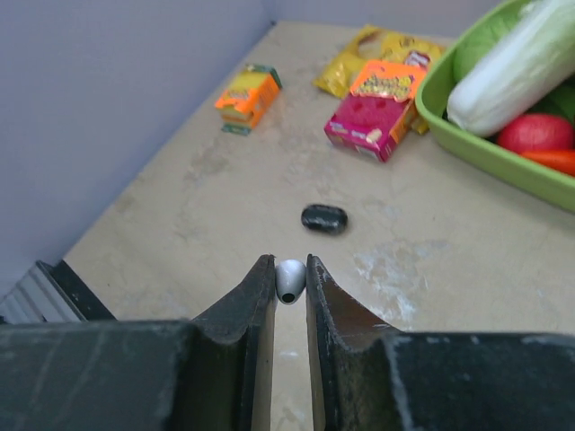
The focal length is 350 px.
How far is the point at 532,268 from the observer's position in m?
0.385

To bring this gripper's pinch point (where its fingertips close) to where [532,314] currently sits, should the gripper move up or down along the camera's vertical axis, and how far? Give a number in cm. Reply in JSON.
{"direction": "down", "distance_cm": 8.0}

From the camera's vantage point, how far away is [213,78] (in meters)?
0.800

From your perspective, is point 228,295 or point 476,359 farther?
point 228,295

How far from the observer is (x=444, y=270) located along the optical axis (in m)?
0.416

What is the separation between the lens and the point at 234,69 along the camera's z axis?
0.814m

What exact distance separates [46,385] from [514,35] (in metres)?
0.474

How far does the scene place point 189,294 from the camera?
521mm

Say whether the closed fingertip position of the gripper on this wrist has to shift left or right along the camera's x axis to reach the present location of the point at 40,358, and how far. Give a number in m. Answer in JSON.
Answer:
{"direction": "left", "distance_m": 0.022}

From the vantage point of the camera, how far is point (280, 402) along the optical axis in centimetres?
40.3

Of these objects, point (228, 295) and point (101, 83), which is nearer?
point (228, 295)

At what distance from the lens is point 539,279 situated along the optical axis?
378 millimetres

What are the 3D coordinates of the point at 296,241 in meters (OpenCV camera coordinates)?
(0.003, 0.029, 0.505)

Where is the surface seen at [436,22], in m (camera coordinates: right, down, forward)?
(0.246, -0.345, 0.608)

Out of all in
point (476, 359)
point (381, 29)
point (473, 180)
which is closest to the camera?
point (476, 359)

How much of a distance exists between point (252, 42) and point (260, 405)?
0.906 metres

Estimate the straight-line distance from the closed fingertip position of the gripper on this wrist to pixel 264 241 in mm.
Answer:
377

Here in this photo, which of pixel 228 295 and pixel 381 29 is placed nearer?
pixel 228 295

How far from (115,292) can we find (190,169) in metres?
0.252

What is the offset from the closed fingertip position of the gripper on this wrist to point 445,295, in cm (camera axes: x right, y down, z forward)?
(17.3, 6.8, 25.2)

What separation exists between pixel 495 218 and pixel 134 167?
2.180ft

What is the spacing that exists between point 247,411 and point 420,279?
38.8 centimetres

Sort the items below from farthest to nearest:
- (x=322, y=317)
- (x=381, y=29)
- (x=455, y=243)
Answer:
(x=381, y=29) → (x=455, y=243) → (x=322, y=317)

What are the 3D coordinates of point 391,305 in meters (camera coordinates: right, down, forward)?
(0.114, 0.100, 0.417)

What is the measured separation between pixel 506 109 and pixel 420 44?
0.906 ft

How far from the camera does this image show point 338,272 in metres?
0.460

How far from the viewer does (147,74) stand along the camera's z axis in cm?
68.5
